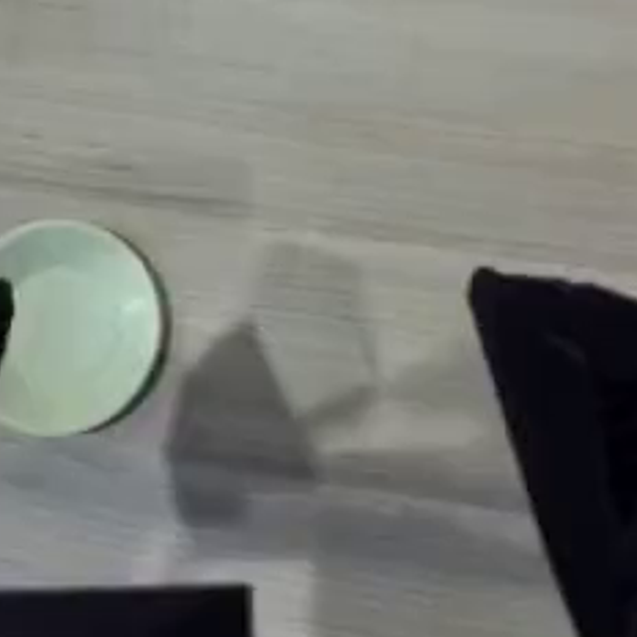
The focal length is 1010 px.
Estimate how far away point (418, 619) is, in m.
0.347
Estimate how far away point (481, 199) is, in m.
0.366
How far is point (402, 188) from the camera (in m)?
0.371
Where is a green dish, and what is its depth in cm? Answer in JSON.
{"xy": [89, 300], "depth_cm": 37.5}
